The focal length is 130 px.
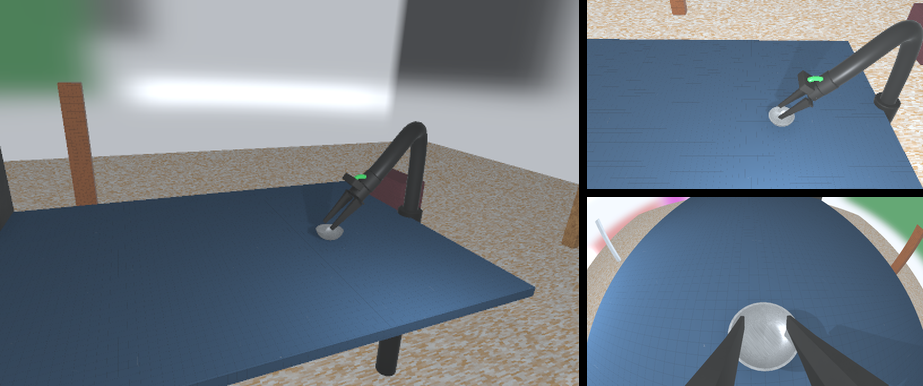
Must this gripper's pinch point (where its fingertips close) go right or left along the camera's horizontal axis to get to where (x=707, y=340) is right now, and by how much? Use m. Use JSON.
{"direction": "left", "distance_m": 0.078}

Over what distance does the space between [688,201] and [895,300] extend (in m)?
1.054

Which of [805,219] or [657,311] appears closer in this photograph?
[657,311]

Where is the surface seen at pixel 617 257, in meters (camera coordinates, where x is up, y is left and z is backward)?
(0.596, 2.388, -1.341)

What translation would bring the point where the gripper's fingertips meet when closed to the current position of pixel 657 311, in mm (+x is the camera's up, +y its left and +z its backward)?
(-1, 184, -45)

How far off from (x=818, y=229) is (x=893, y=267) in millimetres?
2234

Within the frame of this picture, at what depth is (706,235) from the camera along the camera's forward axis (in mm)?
328

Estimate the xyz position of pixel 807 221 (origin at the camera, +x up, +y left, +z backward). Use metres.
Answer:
(0.263, -0.198, -0.422)

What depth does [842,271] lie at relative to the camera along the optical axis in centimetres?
26.4

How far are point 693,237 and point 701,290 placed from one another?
19.7 centimetres

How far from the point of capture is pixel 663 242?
31.6cm

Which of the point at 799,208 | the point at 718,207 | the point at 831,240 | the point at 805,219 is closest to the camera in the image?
the point at 831,240

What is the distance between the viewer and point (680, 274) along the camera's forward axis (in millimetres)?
240

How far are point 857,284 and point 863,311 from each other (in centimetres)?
7.4

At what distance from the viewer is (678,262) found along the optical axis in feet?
0.857

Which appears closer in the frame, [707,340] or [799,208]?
[707,340]

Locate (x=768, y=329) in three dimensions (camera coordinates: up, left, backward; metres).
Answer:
(-0.053, -0.018, -0.177)

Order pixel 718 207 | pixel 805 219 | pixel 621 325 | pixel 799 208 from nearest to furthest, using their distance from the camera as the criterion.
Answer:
pixel 621 325, pixel 805 219, pixel 718 207, pixel 799 208

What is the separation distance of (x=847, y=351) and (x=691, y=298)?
271 mm

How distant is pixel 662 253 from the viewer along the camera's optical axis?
28.4cm

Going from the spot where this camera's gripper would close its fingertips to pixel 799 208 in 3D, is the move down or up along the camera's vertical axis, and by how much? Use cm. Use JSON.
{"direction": "up", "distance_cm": 43.0}

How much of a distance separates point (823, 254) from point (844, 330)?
0.201 meters

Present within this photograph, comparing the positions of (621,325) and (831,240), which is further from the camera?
(831,240)

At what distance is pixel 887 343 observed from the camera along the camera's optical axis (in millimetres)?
156

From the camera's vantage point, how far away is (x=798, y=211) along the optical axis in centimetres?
48.7

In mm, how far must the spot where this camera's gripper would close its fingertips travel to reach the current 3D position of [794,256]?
195

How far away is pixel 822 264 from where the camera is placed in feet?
0.896
